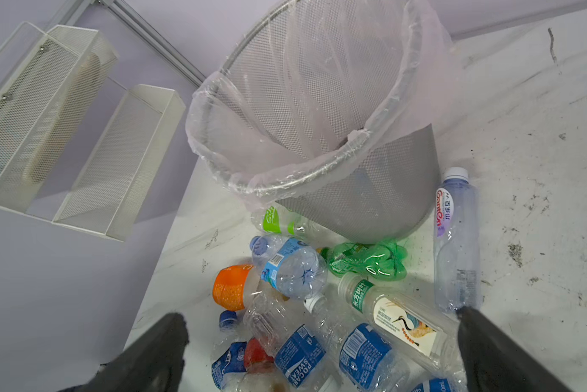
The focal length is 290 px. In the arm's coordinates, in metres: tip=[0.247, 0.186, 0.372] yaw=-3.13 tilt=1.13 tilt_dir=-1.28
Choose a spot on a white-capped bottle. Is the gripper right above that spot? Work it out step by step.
White-capped bottle: pixel (456, 253)
Going straight down, the gripper lands at: (461, 351)
Offset right in the image: about 0.026 m
Offset up in the image: about 0.099 m
Image right, in the arm's axes = (cos(yaw), sin(yaw)) = (cos(-3.13), sin(-3.13)) = (-1.000, -0.012)
Image up, in the arm's axes = (-sin(yaw), cos(yaw)) = (0.012, -1.000)
Move = offset right * image right + offset up * image up = 0.026 * (-1.000, -0.012) + 0.099 * (0.012, -1.000) = (-0.025, -0.099) m
New position = tip + move = (0.247, 0.186) + (-0.025, -0.099) = (0.222, 0.087) m
Length of the move = sqrt((-0.025)^2 + (-0.099)^2) = 0.102 m
Lined up (within 0.02 m)? 0.102 >= 0.02, so no
